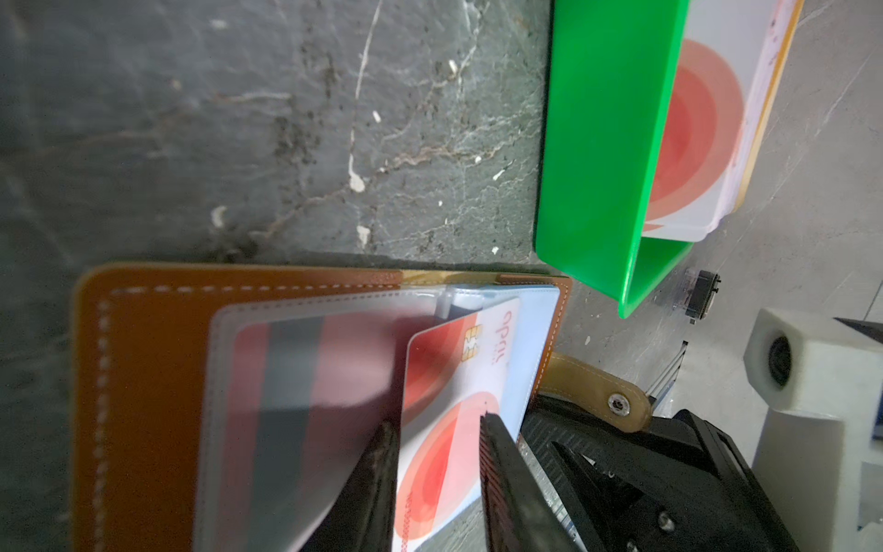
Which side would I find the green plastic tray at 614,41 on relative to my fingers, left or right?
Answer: I'm going with right.
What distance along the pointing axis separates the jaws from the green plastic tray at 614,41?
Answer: 43 mm ahead.
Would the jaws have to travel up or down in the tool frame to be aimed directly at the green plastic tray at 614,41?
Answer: Go up.
